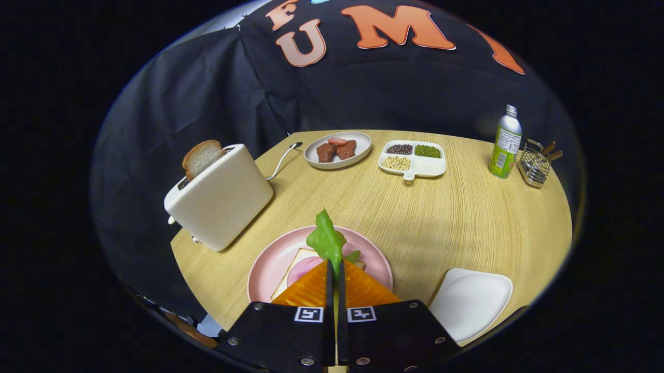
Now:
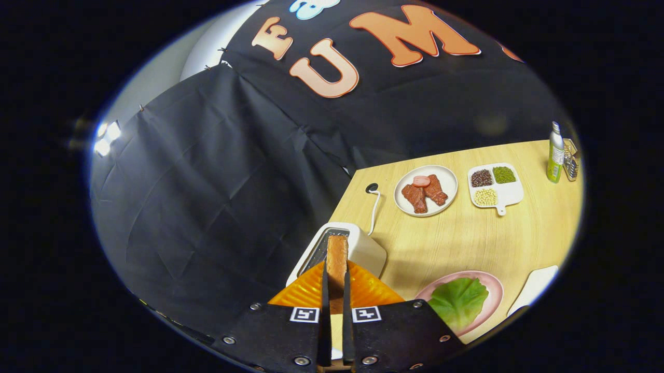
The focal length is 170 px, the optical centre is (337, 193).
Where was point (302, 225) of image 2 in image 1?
hidden
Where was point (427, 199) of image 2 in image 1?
[336, 156]
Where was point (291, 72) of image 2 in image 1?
[277, 41]
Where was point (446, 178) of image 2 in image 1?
[363, 143]
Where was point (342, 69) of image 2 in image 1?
[315, 44]
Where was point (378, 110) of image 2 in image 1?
[333, 82]
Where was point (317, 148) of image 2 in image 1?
[269, 108]
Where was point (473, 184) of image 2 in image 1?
[387, 151]
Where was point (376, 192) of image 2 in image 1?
[298, 148]
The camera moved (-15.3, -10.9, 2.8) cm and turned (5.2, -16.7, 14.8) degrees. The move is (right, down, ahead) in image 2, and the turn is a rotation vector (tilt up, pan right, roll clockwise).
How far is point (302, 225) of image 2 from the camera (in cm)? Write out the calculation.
In image 1: hidden, so can't triangulate
Depth ≈ 96.7 cm
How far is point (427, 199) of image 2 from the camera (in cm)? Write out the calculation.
In image 1: (336, 156)
Lens distortion: too large to triangulate
Depth ≈ 44.3 cm
